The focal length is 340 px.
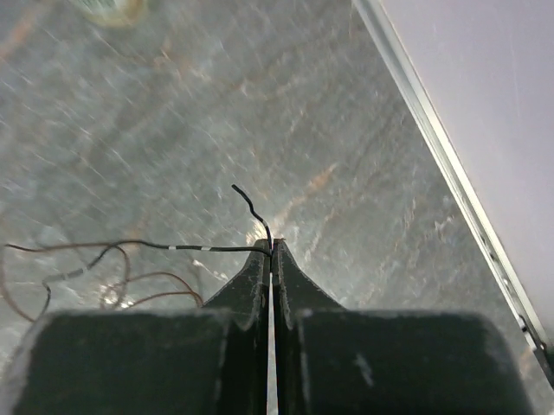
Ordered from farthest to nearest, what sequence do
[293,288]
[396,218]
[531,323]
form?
[531,323] → [396,218] → [293,288]

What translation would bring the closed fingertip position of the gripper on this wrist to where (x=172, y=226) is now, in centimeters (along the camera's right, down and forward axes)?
(-8.3, -0.3, 13.0)

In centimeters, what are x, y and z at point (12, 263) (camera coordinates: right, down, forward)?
(-20.6, 4.3, 26.1)

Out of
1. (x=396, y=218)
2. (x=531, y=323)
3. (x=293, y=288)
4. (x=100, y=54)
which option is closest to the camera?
(x=293, y=288)

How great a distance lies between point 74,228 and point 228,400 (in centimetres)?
27.6

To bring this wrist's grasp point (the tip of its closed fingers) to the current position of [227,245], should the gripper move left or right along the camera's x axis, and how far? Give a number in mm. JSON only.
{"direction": "left", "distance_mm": 39}

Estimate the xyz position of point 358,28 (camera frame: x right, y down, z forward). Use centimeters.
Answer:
(7.3, -15.9, 29.6)

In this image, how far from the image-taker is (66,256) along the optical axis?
0.877ft

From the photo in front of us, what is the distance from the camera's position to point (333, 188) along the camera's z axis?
0.299m

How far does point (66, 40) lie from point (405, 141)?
0.294m

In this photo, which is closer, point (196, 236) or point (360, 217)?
point (196, 236)

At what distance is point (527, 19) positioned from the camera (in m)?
0.220

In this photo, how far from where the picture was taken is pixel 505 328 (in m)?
0.334

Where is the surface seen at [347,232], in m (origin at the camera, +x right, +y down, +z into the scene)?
(0.064, 0.022, 0.303)

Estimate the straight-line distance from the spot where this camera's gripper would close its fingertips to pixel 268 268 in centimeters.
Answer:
3.9

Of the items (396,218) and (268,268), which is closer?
(268,268)

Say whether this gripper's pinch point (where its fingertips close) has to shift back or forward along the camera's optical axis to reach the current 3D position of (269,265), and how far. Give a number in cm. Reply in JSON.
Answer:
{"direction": "back", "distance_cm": 3.6}

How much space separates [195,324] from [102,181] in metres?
0.271

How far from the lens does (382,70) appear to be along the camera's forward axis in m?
0.301

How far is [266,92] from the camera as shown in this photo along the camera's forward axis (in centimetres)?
28.6

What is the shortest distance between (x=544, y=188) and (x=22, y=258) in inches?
16.73

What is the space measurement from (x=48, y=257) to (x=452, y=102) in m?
0.366

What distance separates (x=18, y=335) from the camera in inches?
10.42

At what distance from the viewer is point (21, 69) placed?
25.6cm

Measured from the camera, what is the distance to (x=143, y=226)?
27.6 centimetres

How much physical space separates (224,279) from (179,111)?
0.144 meters

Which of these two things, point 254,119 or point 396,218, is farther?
point 396,218
